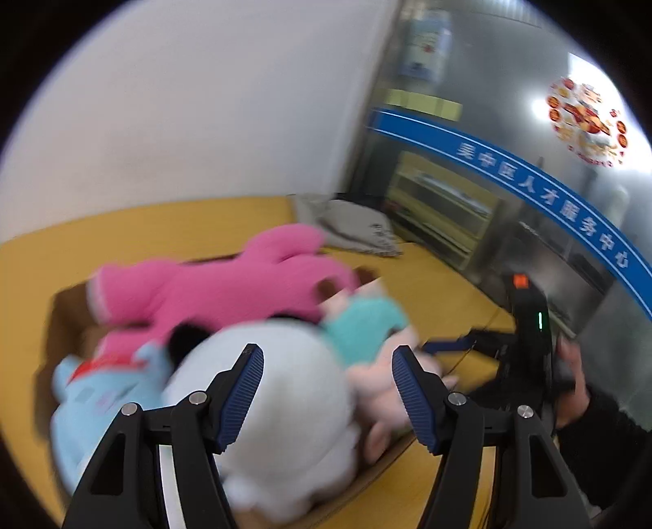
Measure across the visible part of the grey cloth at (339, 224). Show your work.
Real span: about 31.2 cm
Opposite edges: (293, 210), (395, 241)
Apparent span = sqrt((395 - 293)^2 + (241 - 210)^2) = 107 px
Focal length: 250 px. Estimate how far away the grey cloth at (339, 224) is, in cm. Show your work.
Distance = focal length * real span / apparent span = 250 * 31.2 / 107 = 72.9 cm
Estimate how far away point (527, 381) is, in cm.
16.3
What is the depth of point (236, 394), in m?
0.084
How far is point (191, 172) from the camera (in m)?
0.619
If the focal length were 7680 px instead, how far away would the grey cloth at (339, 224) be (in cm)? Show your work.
Distance = focal length * real span / apparent span = 7680 * 31.2 / 107 = 2239.4 cm
